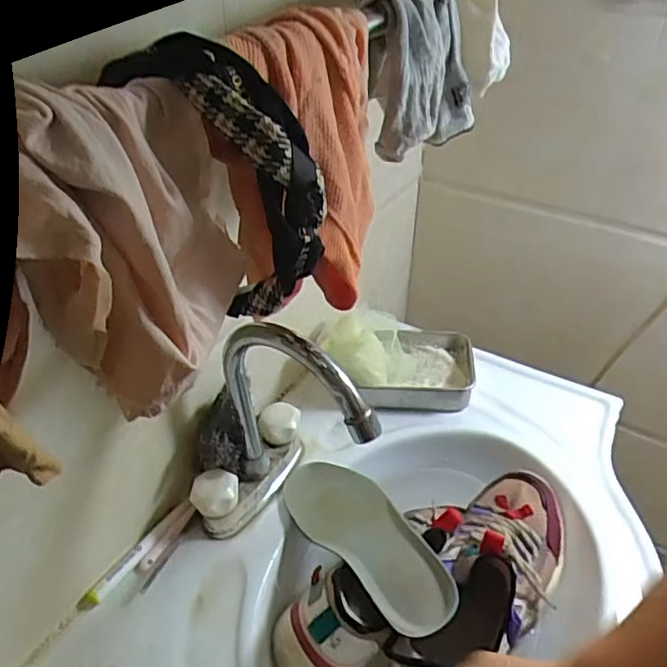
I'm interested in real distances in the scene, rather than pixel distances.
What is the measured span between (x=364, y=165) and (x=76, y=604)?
430 millimetres

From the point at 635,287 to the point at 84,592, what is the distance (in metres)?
0.690

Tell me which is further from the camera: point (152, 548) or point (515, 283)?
point (515, 283)

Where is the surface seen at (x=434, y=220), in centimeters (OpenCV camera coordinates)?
(13.9, -15.4, 82.3)

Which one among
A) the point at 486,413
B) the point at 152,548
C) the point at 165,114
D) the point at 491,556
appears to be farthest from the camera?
the point at 486,413

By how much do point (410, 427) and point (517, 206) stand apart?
0.336m

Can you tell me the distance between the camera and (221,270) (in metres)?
0.310

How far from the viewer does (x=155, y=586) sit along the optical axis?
1.711 ft

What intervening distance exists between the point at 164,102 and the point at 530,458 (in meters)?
0.520

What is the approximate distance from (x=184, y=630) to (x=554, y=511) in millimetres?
341

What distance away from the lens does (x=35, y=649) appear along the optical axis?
0.485 meters

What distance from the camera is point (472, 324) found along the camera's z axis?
886mm

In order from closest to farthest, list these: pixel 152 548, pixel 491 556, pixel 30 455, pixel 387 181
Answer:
pixel 30 455
pixel 491 556
pixel 152 548
pixel 387 181

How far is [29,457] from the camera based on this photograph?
213 millimetres

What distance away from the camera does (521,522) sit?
0.541m

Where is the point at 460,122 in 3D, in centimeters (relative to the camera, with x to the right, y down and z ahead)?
(10.5, -17.4, 49.6)

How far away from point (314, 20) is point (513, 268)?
0.558 meters

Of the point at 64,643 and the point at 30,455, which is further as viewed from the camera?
the point at 64,643

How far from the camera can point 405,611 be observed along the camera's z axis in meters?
0.448

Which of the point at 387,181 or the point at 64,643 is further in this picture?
the point at 387,181

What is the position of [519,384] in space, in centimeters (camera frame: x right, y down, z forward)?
(21.6, 6.0, 70.1)

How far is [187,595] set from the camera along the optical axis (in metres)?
0.519

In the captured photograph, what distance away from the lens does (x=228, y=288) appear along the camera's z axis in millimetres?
318
